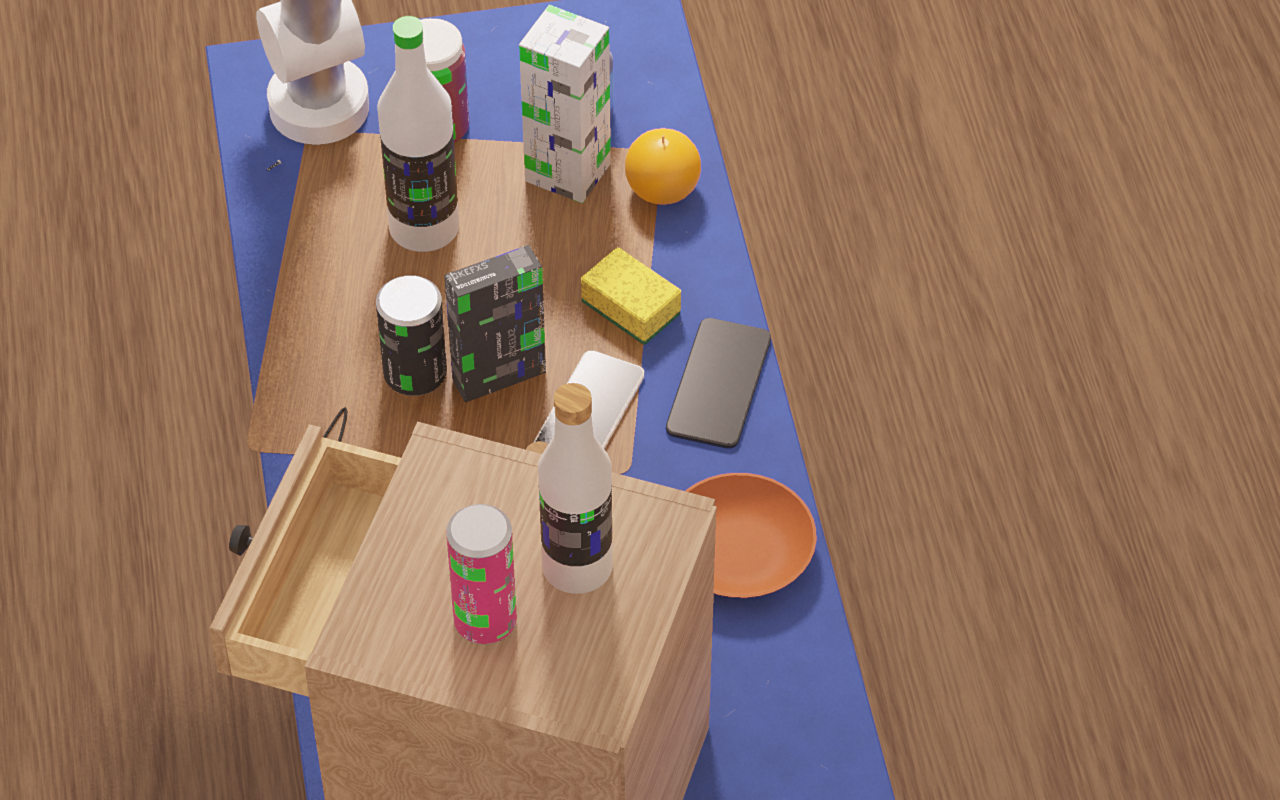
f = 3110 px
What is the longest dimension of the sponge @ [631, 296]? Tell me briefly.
In the real world, the longest dimension of the sponge @ [631, 296] is about 0.10 m.

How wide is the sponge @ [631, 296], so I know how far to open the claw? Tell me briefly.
To grasp the sponge @ [631, 296], the gripper must open about 0.07 m.

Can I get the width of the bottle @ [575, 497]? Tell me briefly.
The width across the bottle @ [575, 497] works out to 0.06 m.

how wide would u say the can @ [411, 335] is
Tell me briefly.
The span of the can @ [411, 335] from edge to edge is 0.06 m.

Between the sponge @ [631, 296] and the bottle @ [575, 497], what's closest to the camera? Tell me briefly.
Checking the sponge @ [631, 296] against the bottle @ [575, 497], the one with less depth is the bottle.

